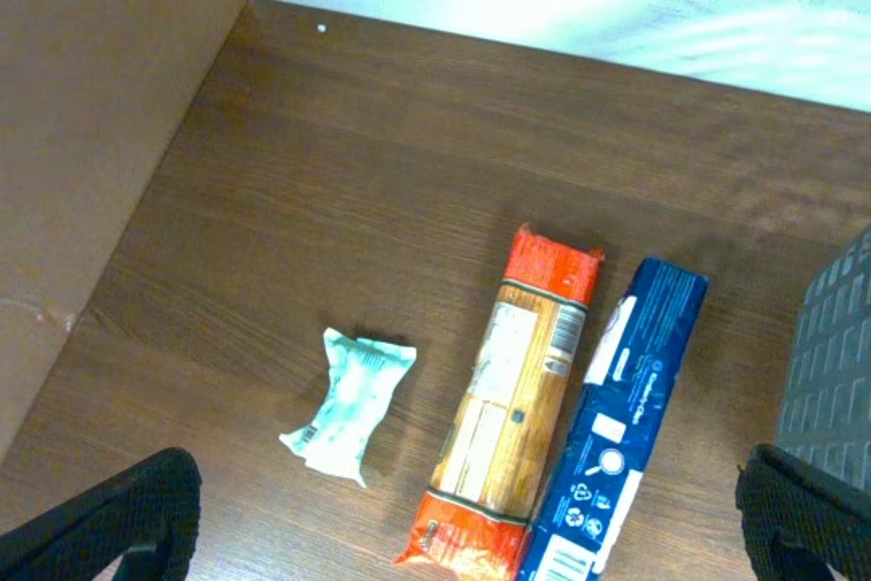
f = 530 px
With the gripper at the image centre, which of its sides is more likely to bump the blue box @ (637, 357), right or left?
A: right
B: left
A
If each object's y is its pixel distance from the top edge of the image, which is nearer zero, the pale green packet @ (368, 363) or the orange pasta pack?
A: the orange pasta pack
B: the pale green packet
B
